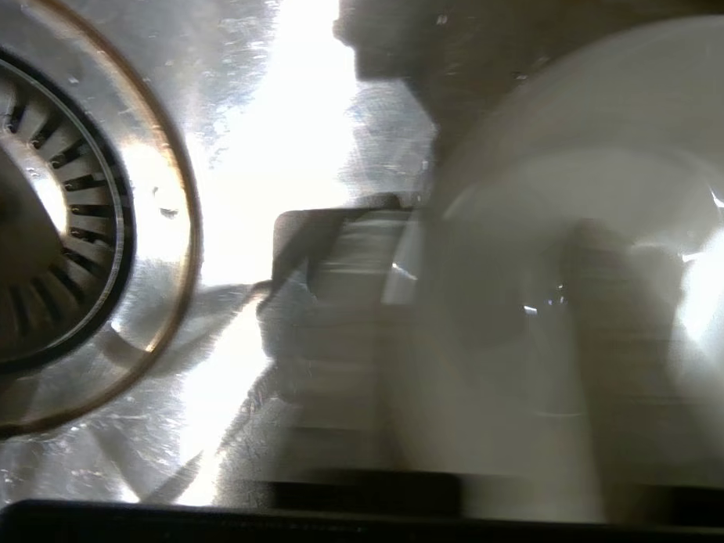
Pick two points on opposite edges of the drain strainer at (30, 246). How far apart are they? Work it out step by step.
Actual size ≈ 7.1 cm
Endpoints: (30, 82), (30, 360)
Apparent size = 360 - 82 = 278 px
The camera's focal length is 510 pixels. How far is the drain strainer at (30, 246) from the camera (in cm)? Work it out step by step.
Depth = focal length × actual size / apparent size = 510 × 7.1 / 278 = 13.0 cm
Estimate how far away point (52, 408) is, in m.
0.14
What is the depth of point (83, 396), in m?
0.14
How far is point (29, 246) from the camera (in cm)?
12.7
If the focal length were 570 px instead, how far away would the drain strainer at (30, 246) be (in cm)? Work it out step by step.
Depth = focal length × actual size / apparent size = 570 × 7.1 / 278 = 14.6 cm
